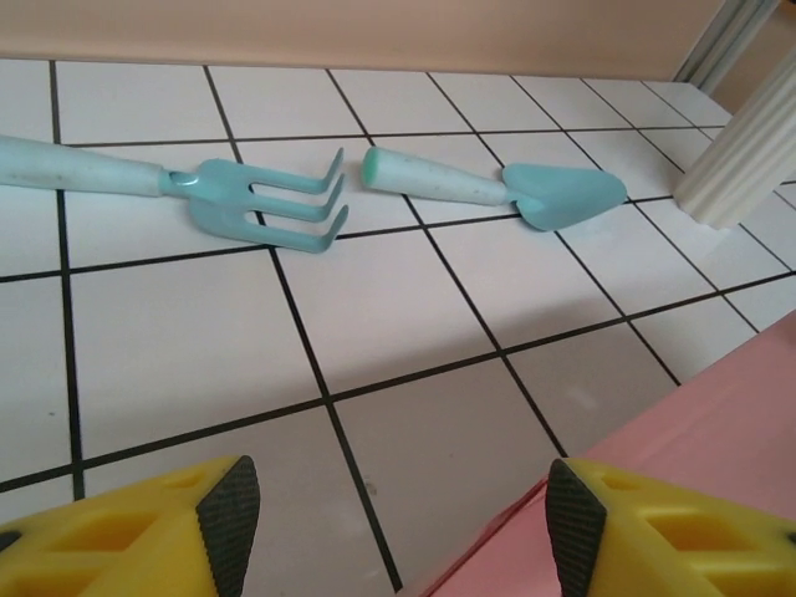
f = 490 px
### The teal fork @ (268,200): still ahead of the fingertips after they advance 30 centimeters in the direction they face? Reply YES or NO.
NO

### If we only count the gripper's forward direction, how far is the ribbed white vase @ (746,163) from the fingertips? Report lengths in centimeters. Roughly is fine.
31 centimeters in the pointing direction.

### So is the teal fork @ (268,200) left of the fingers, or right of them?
Easy: left.

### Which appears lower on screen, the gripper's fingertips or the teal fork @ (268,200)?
The gripper's fingertips are lower in the image.

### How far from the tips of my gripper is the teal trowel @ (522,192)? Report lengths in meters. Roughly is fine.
Distance is 0.30 meters.

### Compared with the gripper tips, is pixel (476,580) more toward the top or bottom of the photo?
Pixel (476,580) is closer to the bottom edge than the gripper tips.

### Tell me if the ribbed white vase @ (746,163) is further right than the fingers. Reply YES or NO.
YES

